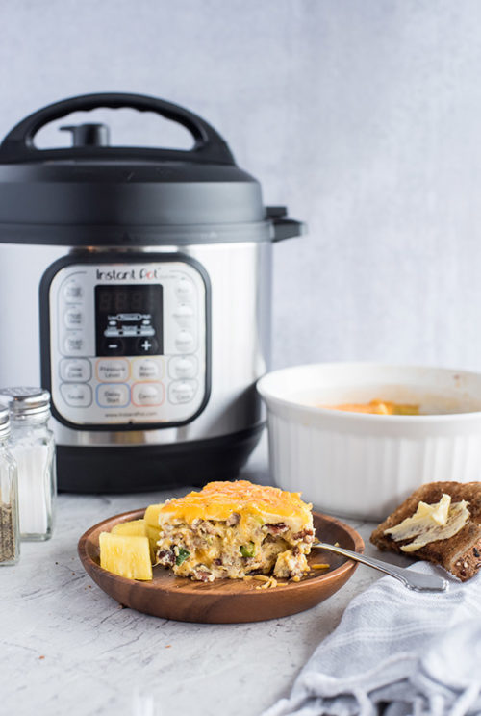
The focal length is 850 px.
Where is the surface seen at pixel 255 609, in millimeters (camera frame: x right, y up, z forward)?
(12, -208, 704)

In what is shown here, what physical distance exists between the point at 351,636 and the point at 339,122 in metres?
0.99

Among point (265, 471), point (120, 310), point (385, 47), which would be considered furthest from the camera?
point (385, 47)

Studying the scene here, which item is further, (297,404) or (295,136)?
(295,136)

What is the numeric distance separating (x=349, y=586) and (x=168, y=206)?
1.47 ft

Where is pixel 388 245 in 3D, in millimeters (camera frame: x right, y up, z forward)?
(256, 194, 1474)

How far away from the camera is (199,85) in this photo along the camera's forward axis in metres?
1.38

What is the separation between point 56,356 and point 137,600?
0.34 meters

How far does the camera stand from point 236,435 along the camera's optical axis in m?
1.05

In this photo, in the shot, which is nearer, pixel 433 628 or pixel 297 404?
pixel 433 628

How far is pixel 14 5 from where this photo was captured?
1.30 m

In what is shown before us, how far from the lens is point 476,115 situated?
1.44 m

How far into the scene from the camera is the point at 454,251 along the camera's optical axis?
1.48 m

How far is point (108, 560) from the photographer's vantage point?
749 millimetres

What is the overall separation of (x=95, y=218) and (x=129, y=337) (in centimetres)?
14

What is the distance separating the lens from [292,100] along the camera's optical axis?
1.41m

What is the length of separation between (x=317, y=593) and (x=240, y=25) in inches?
38.7

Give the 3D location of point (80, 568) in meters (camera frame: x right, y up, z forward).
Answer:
(-0.16, -0.21, 0.83)

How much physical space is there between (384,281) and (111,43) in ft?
1.96

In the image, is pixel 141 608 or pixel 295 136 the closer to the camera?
pixel 141 608

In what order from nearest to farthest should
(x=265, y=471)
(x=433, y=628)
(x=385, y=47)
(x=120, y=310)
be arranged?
(x=433, y=628) < (x=120, y=310) < (x=265, y=471) < (x=385, y=47)

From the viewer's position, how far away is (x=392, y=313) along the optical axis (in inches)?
58.8

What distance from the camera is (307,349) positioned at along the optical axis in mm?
1517
